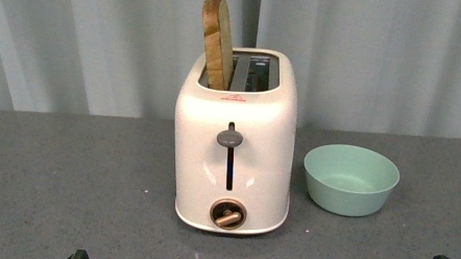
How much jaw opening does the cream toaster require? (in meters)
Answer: 0.119 m.
